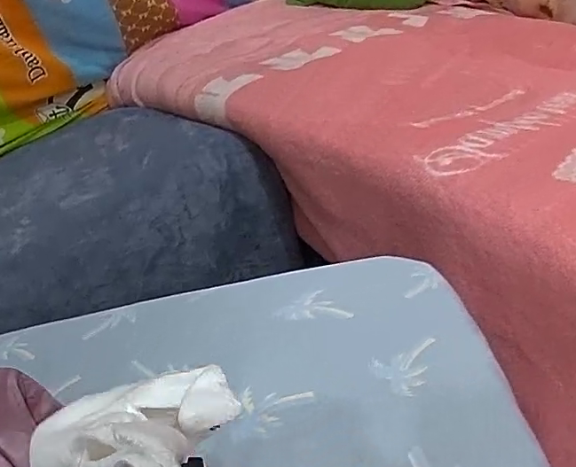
The spot at (x=254, y=178) and the spot at (x=311, y=272): which is further from the camera? Tell me briefly.
=> The spot at (x=254, y=178) is farther.
how far away is the spot at (x=174, y=267) from the camera in this shot
(Unit: centimetres) Tell me briefly.
=> Close to 69.0 cm.
distance the spot at (x=174, y=275) and the spot at (x=311, y=272)
(Unit: centimetres) Tell me briefly.
=> I get 29.8 cm.
What's the depth to the spot at (x=327, y=152)? (Unit: centimetres) Tell me briefly.
=> Roughly 58.3 cm from the viewpoint.
What's the distance to the spot at (x=23, y=243) from the camera position? (Unit: centimetres) Tell me briefly.
=> 60.3 cm or so.
Farther one, the spot at (x=324, y=136) or the spot at (x=174, y=275)? Tell me briefly.
=> The farther one is the spot at (x=174, y=275).
